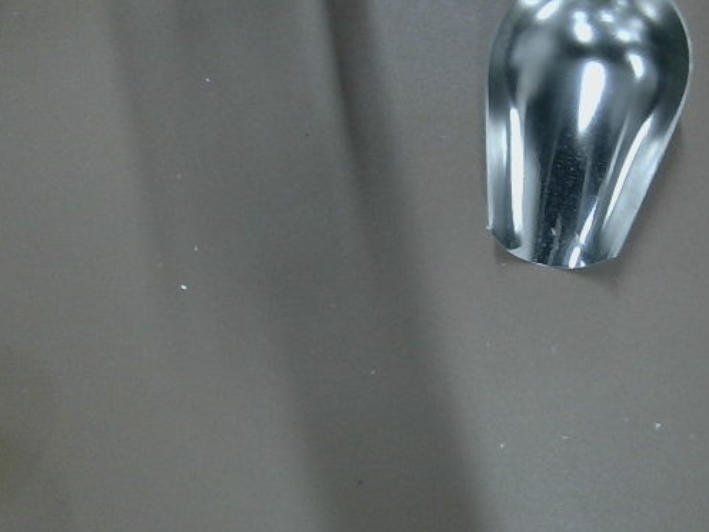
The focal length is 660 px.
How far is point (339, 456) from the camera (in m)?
0.376
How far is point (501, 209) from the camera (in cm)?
35.0
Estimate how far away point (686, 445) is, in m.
0.359
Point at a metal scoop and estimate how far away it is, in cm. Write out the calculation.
Pixel: (591, 52)
Edges: (488, 81), (675, 123)
Apparent span = sqrt((675 - 488)^2 + (123 - 81)^2) = 192 px
True span: about 9.5 cm
Depth = focal length * true span / apparent span = 660 * 9.5 / 192 = 32.7 cm
